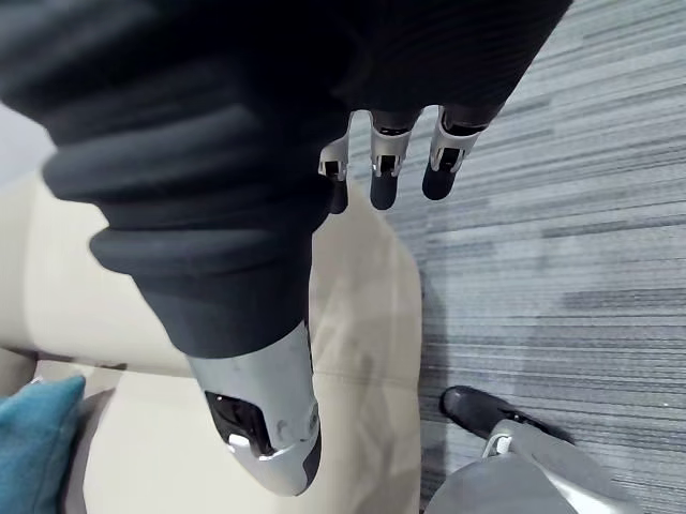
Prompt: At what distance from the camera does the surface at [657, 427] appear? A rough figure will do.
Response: The surface at [657, 427] sits about 18 inches away.

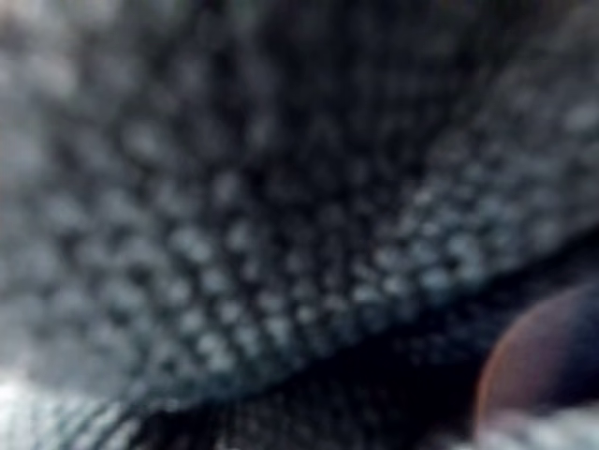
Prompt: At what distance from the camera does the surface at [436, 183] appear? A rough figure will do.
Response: The surface at [436, 183] sits about 3 inches away.

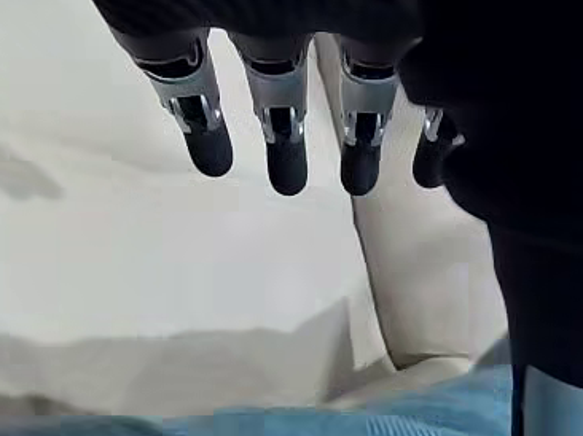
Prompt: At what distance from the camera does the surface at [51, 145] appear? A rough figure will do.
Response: The surface at [51, 145] sits about 10 inches away.

